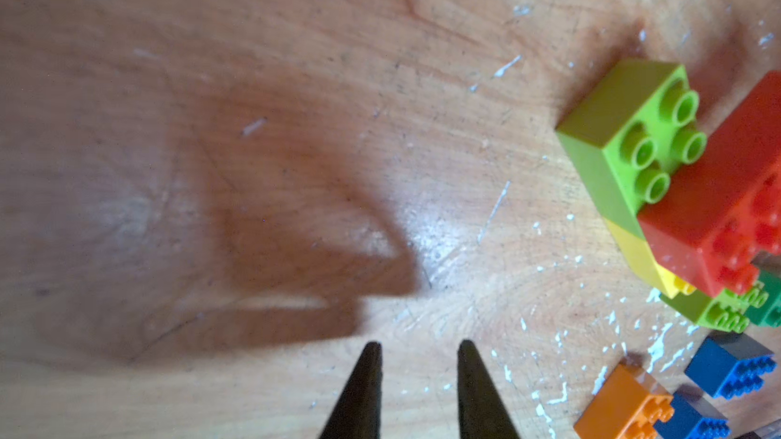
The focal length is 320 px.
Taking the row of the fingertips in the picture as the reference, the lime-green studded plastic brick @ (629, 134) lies above it.
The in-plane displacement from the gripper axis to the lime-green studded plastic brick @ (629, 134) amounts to 6 centimeters to the right and 6 centimeters up.
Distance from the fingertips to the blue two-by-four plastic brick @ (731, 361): 25 centimeters.
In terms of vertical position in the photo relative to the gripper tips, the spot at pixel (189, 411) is further down.
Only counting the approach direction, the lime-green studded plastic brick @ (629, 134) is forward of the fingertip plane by 2 centimeters.
